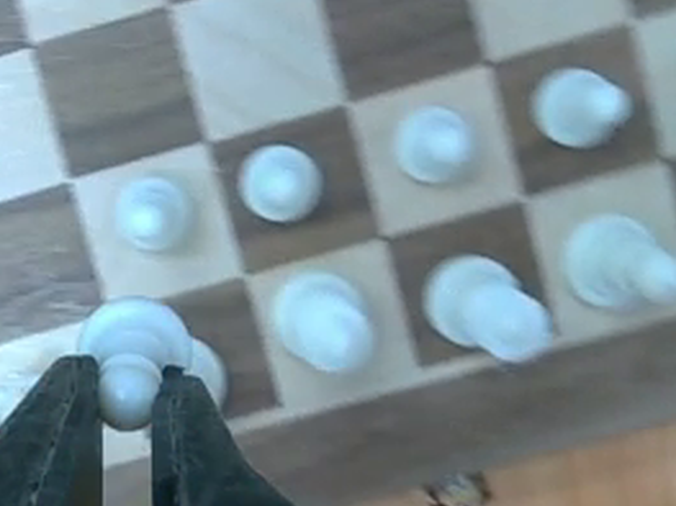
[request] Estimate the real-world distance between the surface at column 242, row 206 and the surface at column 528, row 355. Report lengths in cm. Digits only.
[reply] 6.9
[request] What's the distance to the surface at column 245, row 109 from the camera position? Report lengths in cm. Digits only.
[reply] 23.5
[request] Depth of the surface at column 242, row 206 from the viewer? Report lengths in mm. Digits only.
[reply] 237
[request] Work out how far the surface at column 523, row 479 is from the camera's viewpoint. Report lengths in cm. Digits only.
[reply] 27.5
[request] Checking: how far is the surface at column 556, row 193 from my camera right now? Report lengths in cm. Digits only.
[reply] 24.3
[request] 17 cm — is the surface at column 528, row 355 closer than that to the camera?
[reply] nope
